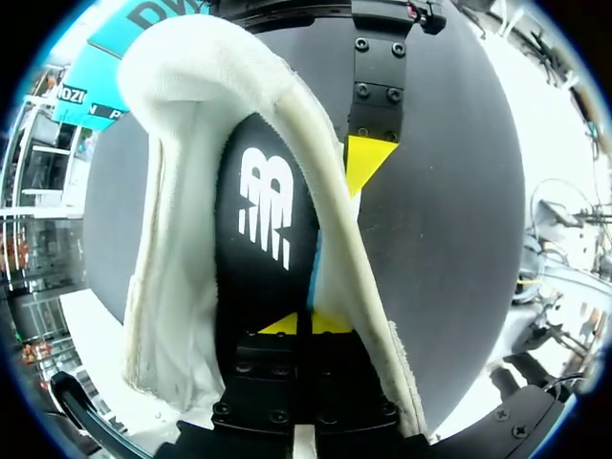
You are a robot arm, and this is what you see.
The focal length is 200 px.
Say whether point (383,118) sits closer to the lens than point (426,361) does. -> yep
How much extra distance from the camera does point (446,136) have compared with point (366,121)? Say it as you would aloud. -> forty-five millimetres
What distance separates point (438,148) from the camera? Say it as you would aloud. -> one hundred eleven millimetres
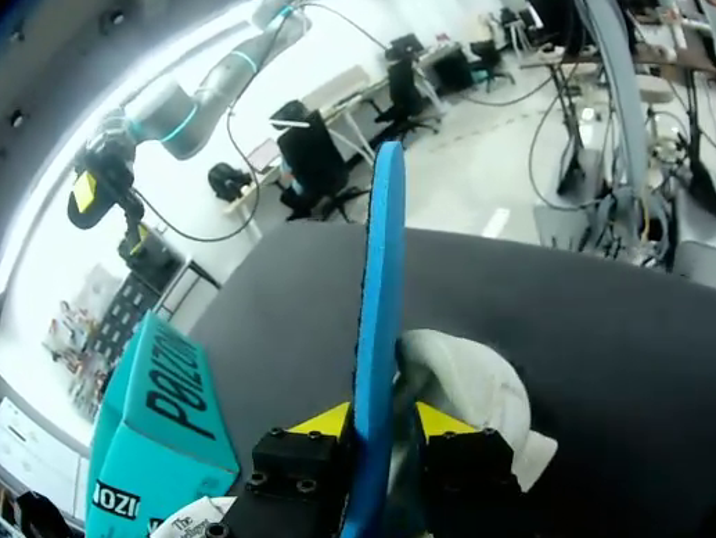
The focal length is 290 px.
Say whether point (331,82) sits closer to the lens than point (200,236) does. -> nope
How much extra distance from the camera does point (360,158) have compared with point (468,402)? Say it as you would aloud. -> three thousand three hundred four millimetres
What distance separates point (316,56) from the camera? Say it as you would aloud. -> two thousand nine hundred thirty-nine millimetres
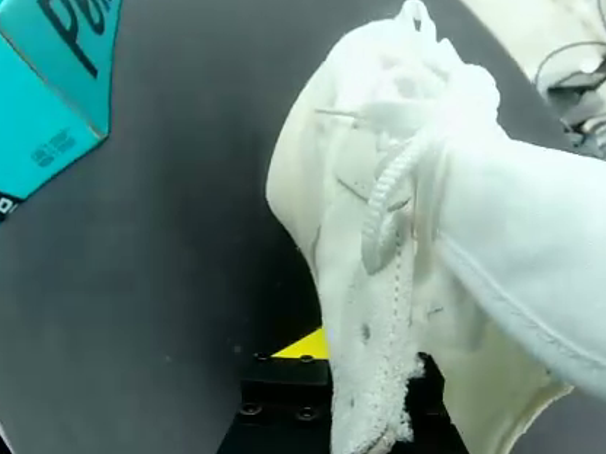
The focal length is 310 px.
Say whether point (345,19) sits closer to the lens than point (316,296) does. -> nope
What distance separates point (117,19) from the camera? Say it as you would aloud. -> two hundred fifty-six millimetres
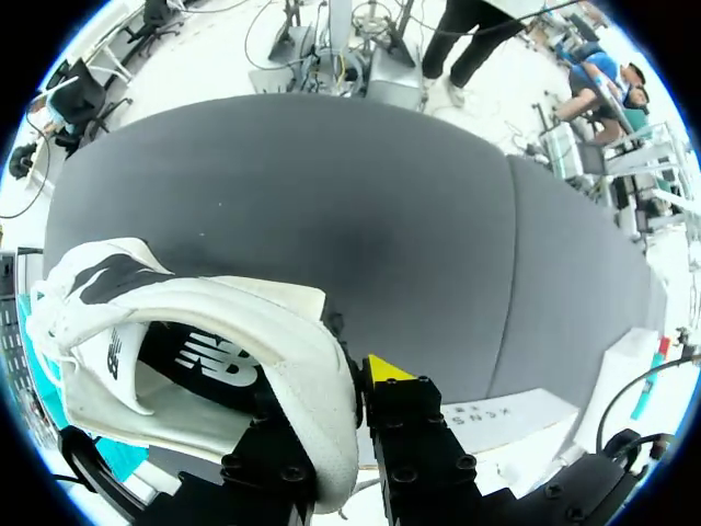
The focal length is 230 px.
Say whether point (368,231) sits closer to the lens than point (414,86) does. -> yep
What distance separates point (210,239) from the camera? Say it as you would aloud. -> two hundred thirty-three millimetres
